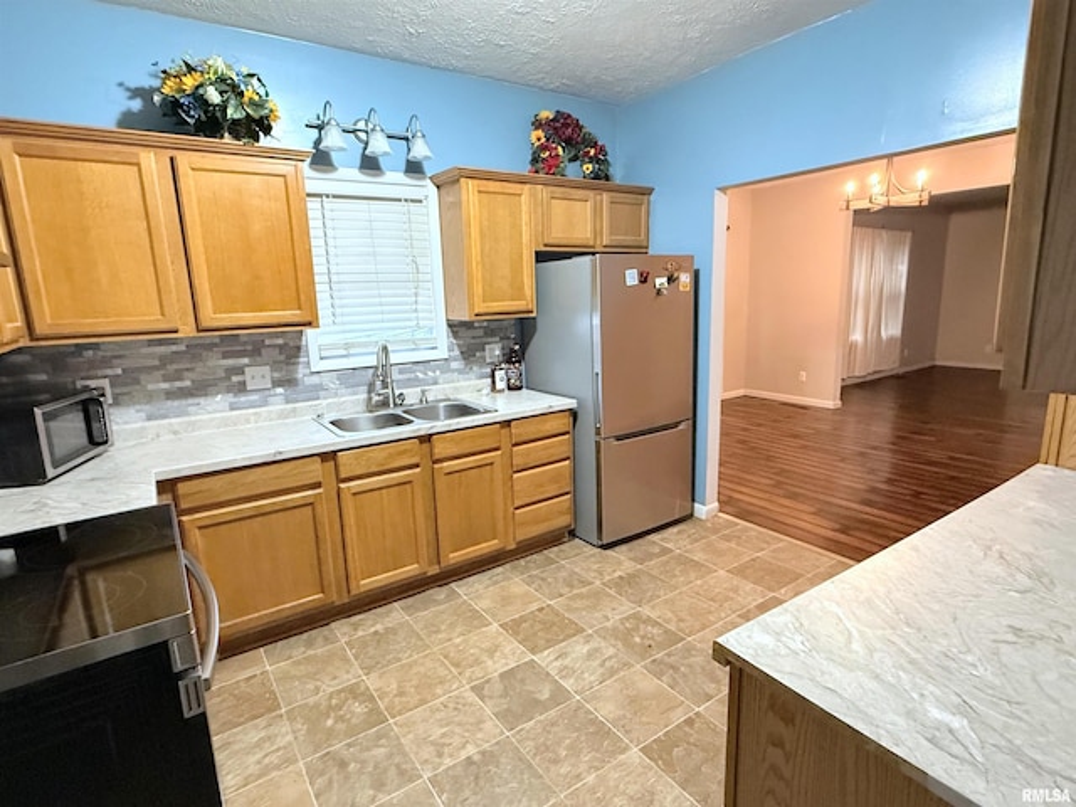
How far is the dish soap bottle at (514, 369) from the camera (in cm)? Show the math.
Endpoints: (514, 341), (519, 390)
Actual size ≈ 32.3 cm
Size in pixels = √((519 - 514)² + (390 - 341)²) = 49 px
Focal length ≈ 550 px
Distance from the camera = focal length · actual size / size in pixels = 550 · 32.3 / 49 = 362.6 cm
